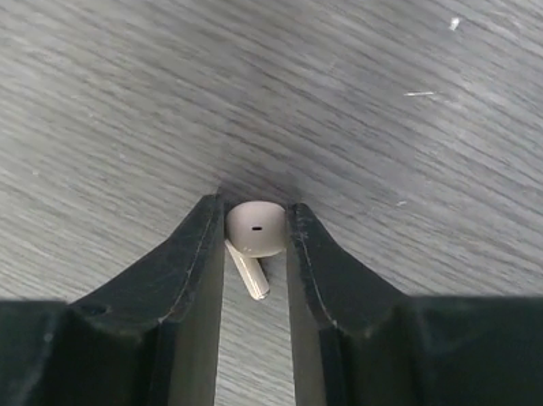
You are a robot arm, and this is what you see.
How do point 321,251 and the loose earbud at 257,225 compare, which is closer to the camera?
Point 321,251.
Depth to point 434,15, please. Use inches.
Around 5.1 inches.
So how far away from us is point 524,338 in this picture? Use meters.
Around 0.034 meters.
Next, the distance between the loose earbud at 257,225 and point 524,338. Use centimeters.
Around 11.4 centimeters.
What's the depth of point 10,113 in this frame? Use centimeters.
Around 14.5 centimeters.
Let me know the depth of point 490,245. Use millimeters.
Around 154 millimeters.
